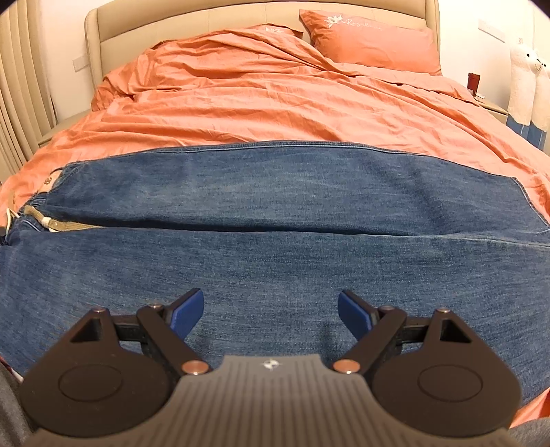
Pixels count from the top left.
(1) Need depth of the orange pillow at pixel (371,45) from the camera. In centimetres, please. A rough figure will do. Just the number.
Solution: 80
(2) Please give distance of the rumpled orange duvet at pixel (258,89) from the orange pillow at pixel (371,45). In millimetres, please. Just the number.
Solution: 636
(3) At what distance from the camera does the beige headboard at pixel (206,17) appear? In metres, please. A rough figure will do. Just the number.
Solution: 0.88
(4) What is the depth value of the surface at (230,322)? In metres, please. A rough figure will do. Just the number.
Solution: 0.19
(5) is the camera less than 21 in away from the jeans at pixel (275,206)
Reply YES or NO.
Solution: YES
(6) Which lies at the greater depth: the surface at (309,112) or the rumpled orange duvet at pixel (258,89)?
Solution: rumpled orange duvet at pixel (258,89)
